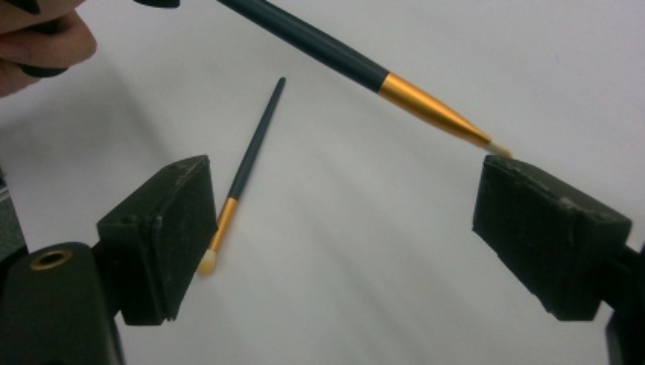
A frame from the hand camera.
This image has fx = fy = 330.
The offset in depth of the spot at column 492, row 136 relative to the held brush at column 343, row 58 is twelve centimetres.
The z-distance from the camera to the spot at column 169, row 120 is twenty-five centimetres.
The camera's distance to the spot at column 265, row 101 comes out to twenty-five centimetres.
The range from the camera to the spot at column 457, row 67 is twenty-six centimetres.
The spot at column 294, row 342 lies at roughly seventeen centimetres from the camera.
